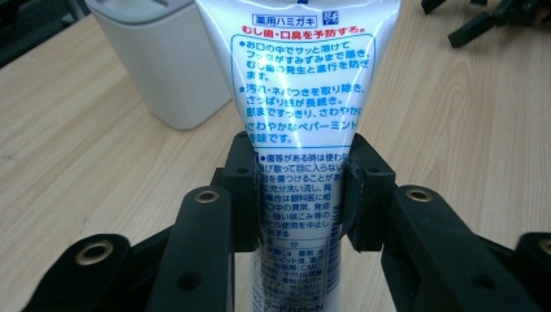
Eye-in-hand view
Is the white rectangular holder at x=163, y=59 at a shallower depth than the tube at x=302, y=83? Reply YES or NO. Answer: NO
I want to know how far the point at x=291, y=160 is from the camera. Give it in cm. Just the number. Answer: 8.9
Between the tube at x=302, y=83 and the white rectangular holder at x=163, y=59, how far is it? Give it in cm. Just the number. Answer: 15.4
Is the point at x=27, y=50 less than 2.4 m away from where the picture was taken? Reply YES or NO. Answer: YES
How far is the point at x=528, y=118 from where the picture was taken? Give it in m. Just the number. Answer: 0.272
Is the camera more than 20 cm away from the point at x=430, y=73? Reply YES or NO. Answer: YES
